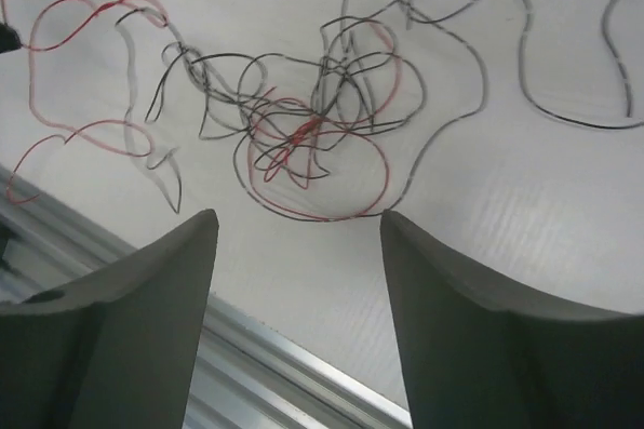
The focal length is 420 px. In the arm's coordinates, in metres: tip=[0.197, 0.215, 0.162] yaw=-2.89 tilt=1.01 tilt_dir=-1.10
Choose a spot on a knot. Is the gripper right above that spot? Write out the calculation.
Knot: at (308, 129)
Spot straight below the gripper: (372, 213)
Error right in the picture ≈ -0.047 m
Error up in the picture ≈ 0.063 m
Picture right, in the arm's axes = (cos(yaw), sin(yaw)) = (cos(-2.89), sin(-2.89)) = (-0.969, -0.249)
Picture up, in the arm's axes = (-sin(yaw), cos(yaw)) = (0.249, -0.969)
Move = error right × picture right + error up × picture up = -0.047 × (-0.969, -0.249) + 0.063 × (0.249, -0.969) = (0.061, -0.049) m
New position = tip + move = (0.197, 0.215) + (0.061, -0.049) = (0.258, 0.166) m
Distance to move = √(0.061² + (-0.049)²) = 0.078 m
Lined up (within 0.02 m)? 0.078 ≥ 0.02, so no
